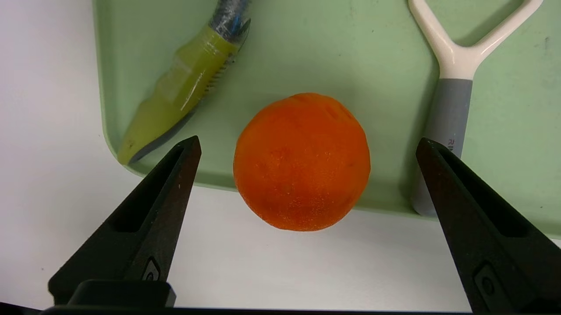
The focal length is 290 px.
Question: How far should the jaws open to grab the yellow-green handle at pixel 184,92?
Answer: The yellow-green handle at pixel 184,92: about 2.9 cm.

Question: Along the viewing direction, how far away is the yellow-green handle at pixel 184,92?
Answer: About 17.7 cm from the camera.

